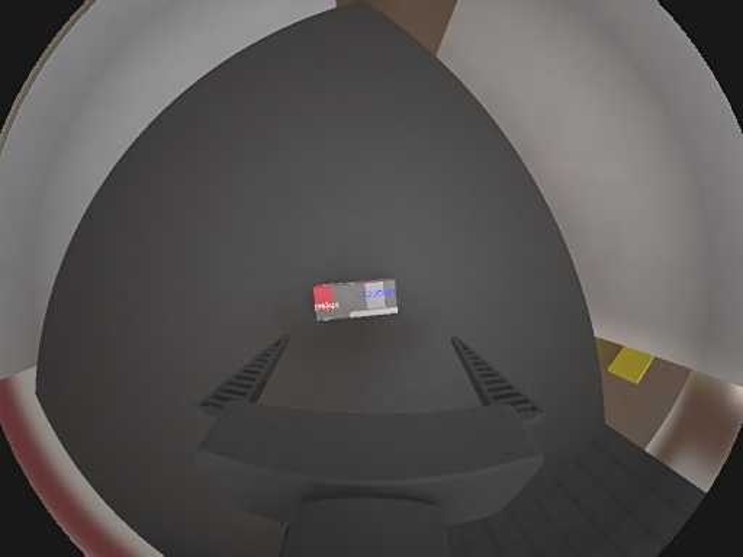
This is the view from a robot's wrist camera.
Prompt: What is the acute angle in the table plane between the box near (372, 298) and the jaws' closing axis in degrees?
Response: Approximately 6°

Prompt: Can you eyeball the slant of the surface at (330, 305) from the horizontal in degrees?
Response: Approximately 0°

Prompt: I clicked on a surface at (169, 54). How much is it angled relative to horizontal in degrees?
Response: Approximately 90°

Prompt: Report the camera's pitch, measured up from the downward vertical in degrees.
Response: Approximately 4°

